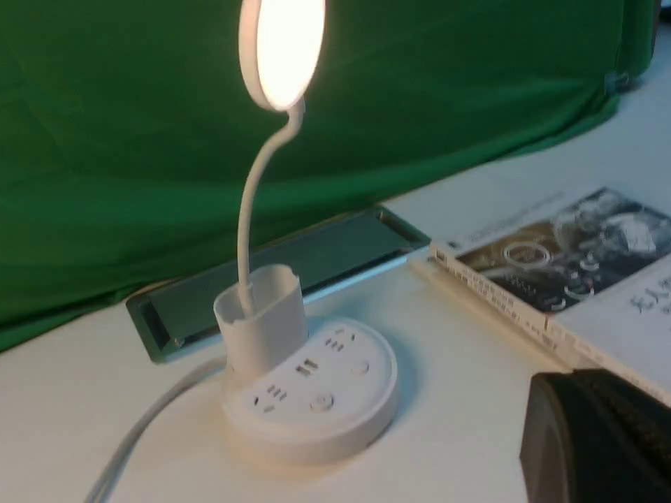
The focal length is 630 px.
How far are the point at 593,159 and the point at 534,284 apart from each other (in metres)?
0.30

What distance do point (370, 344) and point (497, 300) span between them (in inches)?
4.24

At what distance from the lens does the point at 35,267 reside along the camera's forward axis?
1.877 feet

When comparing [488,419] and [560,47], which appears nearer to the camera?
[488,419]

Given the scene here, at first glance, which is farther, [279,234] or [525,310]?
[279,234]

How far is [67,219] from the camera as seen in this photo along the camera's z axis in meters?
0.56

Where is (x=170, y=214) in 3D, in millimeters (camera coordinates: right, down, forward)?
(-156, -35, 596)

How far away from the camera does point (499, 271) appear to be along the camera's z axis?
1.653 feet

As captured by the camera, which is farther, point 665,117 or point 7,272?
point 665,117

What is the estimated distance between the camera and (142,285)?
2.053ft

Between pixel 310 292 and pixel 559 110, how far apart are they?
397 mm

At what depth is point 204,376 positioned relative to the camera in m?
0.52

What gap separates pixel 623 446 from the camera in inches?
3.56

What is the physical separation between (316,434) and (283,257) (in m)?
0.25

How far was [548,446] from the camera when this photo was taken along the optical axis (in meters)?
0.10

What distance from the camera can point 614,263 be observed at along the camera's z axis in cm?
50.1

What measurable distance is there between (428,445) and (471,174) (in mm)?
381

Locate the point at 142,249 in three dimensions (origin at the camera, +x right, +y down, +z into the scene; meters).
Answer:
(-0.182, -0.002, 0.599)

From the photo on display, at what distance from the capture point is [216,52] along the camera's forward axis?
552 mm

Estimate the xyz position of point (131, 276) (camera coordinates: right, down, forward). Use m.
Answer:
(-0.197, 0.024, 0.611)

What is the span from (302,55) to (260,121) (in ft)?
0.77
